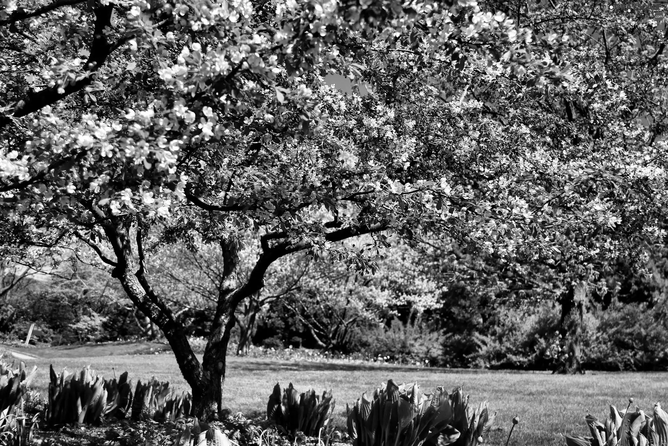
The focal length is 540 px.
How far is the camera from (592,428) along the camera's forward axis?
129 inches

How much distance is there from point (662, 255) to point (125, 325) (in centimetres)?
2631

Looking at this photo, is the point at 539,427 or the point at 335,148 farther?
the point at 539,427

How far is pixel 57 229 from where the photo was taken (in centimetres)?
609

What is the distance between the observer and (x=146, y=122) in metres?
2.20

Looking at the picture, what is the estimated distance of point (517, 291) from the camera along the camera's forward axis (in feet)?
51.0

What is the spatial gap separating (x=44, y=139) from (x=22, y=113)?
3.38 ft

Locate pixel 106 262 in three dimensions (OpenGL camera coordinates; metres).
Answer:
(-2.39, -0.42, -5.69)

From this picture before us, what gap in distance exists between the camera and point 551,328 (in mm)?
17766

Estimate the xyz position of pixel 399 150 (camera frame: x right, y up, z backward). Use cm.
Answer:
(54, 60, -448)

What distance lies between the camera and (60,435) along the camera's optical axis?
15.5ft

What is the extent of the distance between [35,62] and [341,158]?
2.78m

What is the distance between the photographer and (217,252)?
1881cm

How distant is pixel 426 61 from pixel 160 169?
279 centimetres

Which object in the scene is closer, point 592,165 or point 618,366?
point 592,165

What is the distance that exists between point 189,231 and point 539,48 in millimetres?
4131

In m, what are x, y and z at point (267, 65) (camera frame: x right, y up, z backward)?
(-0.28, 0.66, -2.25)

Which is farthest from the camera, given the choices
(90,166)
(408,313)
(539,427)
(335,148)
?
(408,313)

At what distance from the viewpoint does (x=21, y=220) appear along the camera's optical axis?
183 inches

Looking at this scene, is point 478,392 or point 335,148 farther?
point 478,392

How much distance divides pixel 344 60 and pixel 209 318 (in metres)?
26.2

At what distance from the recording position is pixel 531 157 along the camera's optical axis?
6.46 metres

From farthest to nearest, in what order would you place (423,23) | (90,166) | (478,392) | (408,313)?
(408,313) > (478,392) > (423,23) > (90,166)
